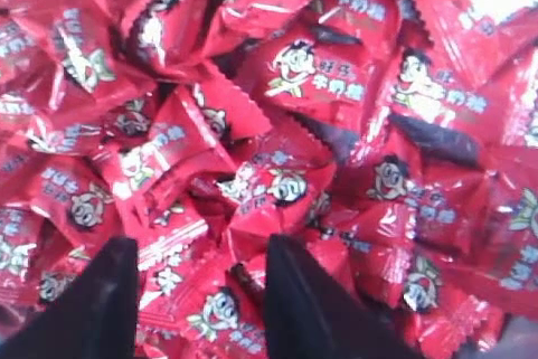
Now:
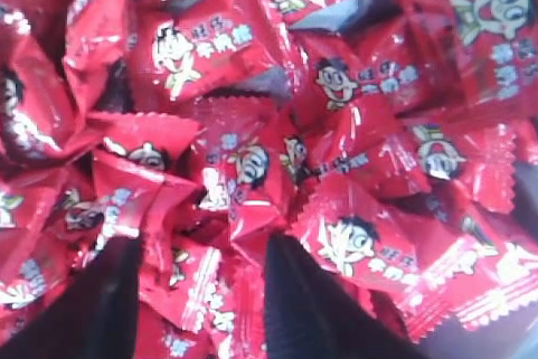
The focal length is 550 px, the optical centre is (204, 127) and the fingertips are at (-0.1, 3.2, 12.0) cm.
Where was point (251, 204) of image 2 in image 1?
[264, 214]
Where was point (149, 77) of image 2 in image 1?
[262, 67]
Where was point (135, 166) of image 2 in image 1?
[202, 120]
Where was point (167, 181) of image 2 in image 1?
[215, 149]
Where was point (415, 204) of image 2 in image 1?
[373, 309]
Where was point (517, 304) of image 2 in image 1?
out of view
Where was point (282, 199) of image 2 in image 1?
[290, 228]
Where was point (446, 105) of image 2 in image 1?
[455, 259]
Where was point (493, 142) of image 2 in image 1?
[466, 310]
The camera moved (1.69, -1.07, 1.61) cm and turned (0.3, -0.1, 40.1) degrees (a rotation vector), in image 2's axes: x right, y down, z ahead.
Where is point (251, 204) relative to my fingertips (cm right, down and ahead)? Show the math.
Match in image 1: (264, 214)
Lens distortion: small
Corrected for the turn = (264, 214) rotated by (-0.3, 0.1, -40.1) degrees = (308, 157)
Shift in x = 308 − 251 = 57 px
Pixels from centre = 308 − 204 = 104 px
Depth = (focal length × move right − pixels from centre × move ahead) ÷ shift = (550 × 1.69 − 104 × 1.61) ÷ 57 = (929.5 − 167.44) ÷ 57 = 762.06 ÷ 57 = 13.4 cm
Right of the camera = (x − centre x) × depth ÷ focal length = (251 − 204) × 13.4 ÷ 550 = 1.1 cm
Down from the camera = (y − centre y) × depth ÷ focal length = (204 − 127) × 13.4 ÷ 550 = 1.9 cm
Offset = (right, down, depth) − fingertips = (1.1, 1.9, 13.4) − (-0.1, 3.2, 12.0) = (1.2, -1.3, 1.4) cm
Is that point where the fingertips would close? no
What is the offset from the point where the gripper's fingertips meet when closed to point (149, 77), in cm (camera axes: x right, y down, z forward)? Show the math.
Match in image 1: (262, 67)
Lens distortion: small
Corrected for the turn = (262, 67) rotated by (-0.3, 0.1, -40.1) degrees = (212, 46)
Shift in x = 212 − 149 = 63 px
Pixels from centre = 212 − 204 = 8 px
Depth = (focal length × move right − pixels from centre × move ahead) ÷ shift = (550 × 1.69 − 8 × 1.61) ÷ 63 = (929.5 − 12.88) ÷ 63 = 916.62 ÷ 63 = 14.5 cm
Right of the camera = (x − centre x) × depth ÷ focal length = (149 − 204) × 14.5 ÷ 550 = -1.4 cm
Down from the camera = (y − centre y) × depth ÷ focal length = (77 − 127) × 14.5 ÷ 550 = -1.3 cm
Offset = (right, down, depth) − fingertips = (-1.4, -1.3, 14.5) − (-0.1, 3.2, 12.0) = (-1.3, -4.5, 2.5) cm
Is that point where the fingertips would close? no
